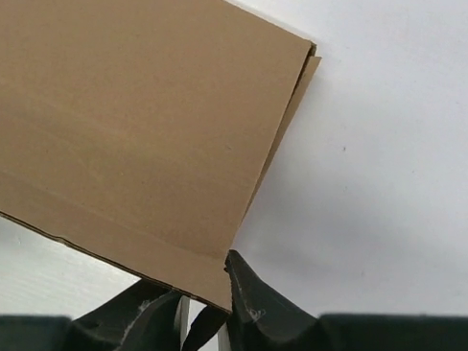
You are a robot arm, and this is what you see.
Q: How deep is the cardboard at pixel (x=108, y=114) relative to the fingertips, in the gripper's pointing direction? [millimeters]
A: 80 millimeters
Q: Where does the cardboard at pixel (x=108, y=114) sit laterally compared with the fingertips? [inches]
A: left by 1.9 inches
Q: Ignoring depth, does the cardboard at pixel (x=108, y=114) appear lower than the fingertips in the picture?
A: no
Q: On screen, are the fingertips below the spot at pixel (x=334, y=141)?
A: yes
